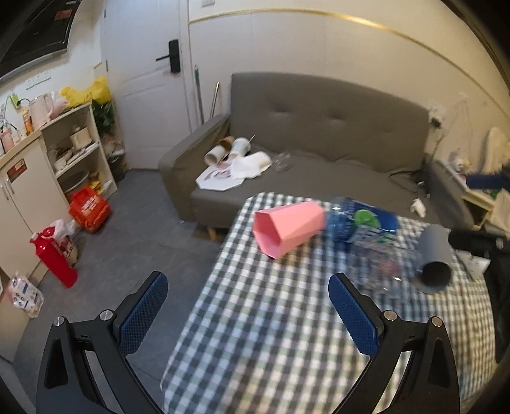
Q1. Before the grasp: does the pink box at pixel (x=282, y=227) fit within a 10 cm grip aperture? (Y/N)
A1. Y

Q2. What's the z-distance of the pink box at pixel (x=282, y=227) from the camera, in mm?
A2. I'd say 241 mm.

